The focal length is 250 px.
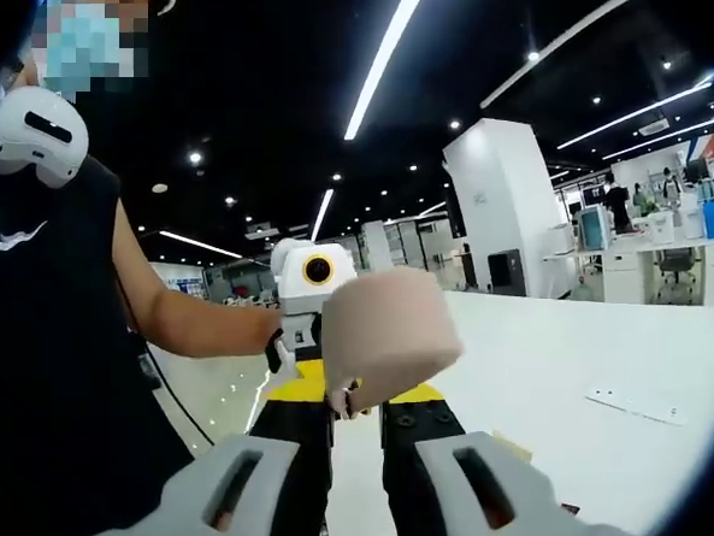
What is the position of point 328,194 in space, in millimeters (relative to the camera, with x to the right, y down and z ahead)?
(-555, -1411, 4730)

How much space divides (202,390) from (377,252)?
181.03 inches

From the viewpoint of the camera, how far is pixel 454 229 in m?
3.747

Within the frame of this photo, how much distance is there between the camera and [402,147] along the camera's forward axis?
349.3 centimetres

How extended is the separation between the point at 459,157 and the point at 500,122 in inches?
32.49

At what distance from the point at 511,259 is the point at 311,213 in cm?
432.4

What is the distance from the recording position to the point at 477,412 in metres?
0.479

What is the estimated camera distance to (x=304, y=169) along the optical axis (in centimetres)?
369.1

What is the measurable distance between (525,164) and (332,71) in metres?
2.539

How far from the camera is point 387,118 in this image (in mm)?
2705

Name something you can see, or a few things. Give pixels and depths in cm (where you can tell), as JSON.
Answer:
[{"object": "beige food block", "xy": [390, 329], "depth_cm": 5.5}, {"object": "white table", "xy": [601, 360]}, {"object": "white swoosh logo", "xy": [4, 243]}]

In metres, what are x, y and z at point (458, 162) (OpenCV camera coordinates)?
(1.449, -1.515, 3.217)

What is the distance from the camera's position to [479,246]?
3.212 metres

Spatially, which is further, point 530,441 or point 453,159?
point 453,159

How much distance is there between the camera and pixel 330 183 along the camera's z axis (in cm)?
436.6

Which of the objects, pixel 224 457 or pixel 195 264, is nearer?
pixel 224 457

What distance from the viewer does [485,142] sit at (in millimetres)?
2596

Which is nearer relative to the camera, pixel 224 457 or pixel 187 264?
pixel 224 457
